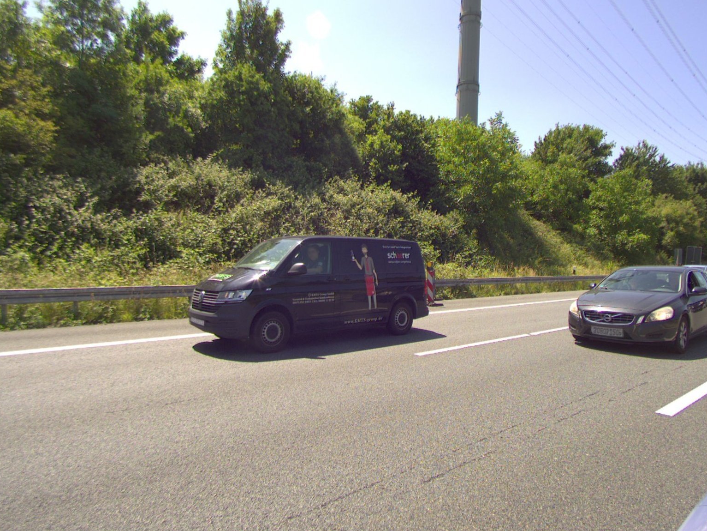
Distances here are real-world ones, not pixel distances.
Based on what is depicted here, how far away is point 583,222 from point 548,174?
20.4ft

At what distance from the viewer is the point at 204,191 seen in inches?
775

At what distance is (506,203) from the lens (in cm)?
3010

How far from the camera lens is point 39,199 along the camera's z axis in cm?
1409

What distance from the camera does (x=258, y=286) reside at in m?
7.27

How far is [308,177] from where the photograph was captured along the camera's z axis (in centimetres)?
2495

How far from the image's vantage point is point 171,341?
27.2 feet

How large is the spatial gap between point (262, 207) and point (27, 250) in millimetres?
8629

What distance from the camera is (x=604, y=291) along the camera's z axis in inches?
317

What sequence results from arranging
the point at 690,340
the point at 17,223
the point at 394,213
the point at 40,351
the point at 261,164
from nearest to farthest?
1. the point at 40,351
2. the point at 690,340
3. the point at 17,223
4. the point at 261,164
5. the point at 394,213

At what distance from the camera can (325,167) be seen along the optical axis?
25496mm

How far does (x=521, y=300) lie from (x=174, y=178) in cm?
1453

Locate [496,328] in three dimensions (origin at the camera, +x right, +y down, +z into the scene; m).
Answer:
(3.19, 1.36, 10.23)

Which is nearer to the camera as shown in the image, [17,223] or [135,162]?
[17,223]

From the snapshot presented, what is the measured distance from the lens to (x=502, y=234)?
31.9 m

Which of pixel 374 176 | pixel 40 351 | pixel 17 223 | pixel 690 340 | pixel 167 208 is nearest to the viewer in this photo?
pixel 40 351

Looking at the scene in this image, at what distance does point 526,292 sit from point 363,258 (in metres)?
16.3

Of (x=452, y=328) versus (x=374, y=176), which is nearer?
(x=452, y=328)

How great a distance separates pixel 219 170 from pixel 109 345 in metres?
14.3

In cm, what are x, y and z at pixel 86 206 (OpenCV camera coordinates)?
(-870, -186, 1501)

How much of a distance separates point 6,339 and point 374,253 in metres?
6.93

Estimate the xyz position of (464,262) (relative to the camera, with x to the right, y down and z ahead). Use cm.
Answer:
(590, -13, 2430)

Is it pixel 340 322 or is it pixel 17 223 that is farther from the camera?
pixel 17 223
